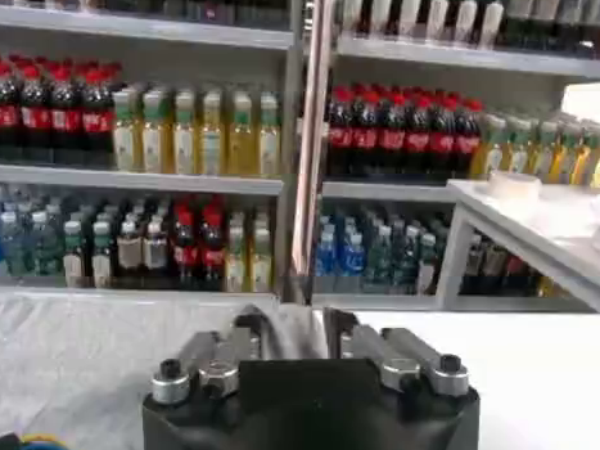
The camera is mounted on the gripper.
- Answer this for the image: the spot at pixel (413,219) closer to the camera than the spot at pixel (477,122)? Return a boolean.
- False
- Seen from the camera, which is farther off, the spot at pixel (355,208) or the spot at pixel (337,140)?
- The spot at pixel (355,208).
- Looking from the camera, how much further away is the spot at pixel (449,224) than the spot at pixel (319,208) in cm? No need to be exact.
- 28 cm.
